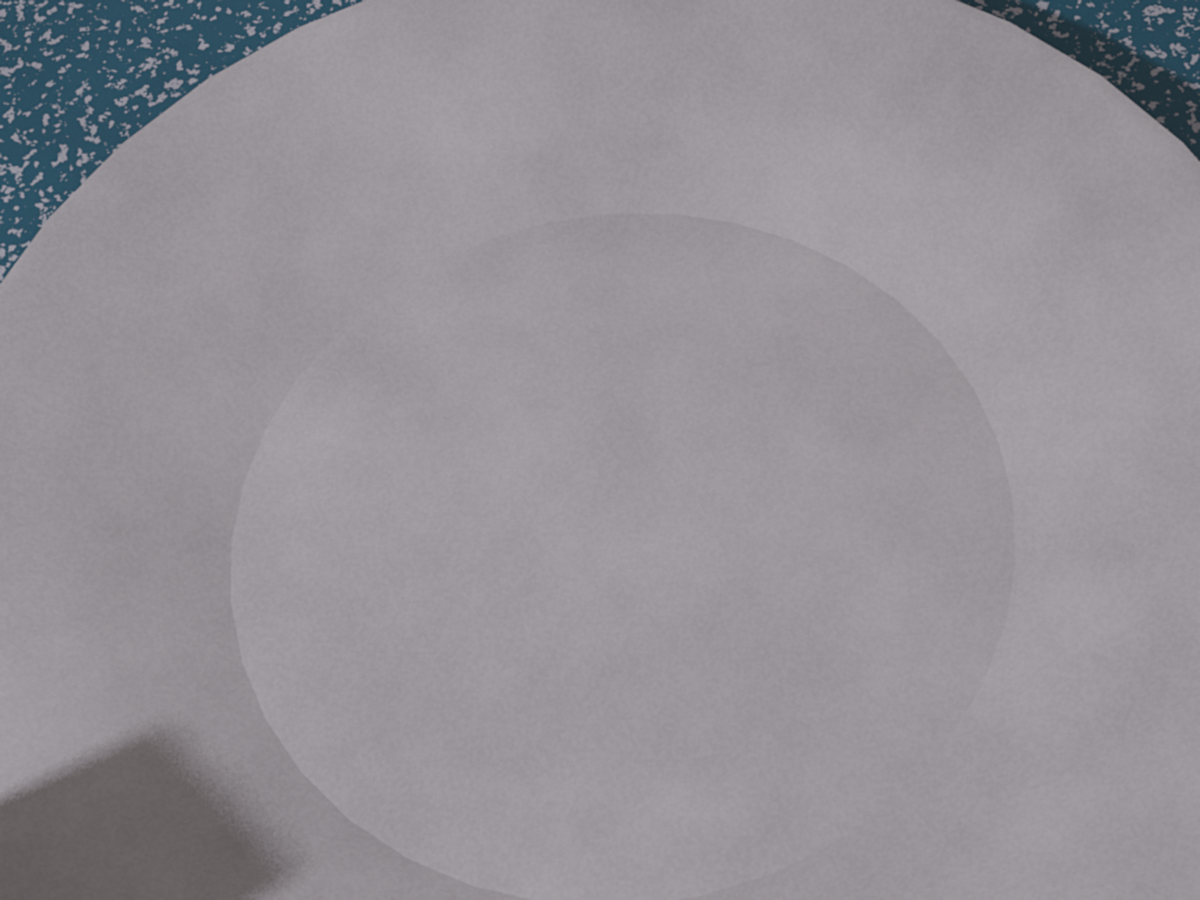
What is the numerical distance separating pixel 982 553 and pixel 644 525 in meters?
0.05

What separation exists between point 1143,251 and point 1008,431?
0.04 metres

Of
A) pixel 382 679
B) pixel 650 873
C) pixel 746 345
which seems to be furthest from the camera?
pixel 746 345

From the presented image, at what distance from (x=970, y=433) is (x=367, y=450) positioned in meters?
0.10

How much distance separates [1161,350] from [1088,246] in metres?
0.02

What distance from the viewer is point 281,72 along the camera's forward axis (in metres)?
0.34

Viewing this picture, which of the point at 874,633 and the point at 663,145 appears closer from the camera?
the point at 874,633

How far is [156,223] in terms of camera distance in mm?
333

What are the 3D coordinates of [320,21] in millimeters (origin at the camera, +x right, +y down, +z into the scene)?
(-51, -79, 348)

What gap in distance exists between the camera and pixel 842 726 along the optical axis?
28.7 centimetres

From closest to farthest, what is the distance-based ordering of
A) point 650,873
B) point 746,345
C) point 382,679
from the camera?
1. point 650,873
2. point 382,679
3. point 746,345

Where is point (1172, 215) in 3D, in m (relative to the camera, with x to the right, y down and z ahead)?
(0.094, -0.038, 0.310)

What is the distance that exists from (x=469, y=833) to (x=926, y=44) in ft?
0.52

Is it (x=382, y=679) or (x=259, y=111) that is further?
(x=259, y=111)

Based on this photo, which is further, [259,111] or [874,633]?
[259,111]

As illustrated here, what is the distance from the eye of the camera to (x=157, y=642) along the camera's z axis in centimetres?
30.0

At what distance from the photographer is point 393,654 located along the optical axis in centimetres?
30.0

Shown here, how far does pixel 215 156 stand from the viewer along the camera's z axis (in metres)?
0.34

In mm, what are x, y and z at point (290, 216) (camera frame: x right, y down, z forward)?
(-55, -42, 339)

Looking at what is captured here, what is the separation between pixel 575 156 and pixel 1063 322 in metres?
0.09

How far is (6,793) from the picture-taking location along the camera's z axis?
277mm

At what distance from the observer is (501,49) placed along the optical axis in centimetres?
34.8

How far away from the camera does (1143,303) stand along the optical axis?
0.31m
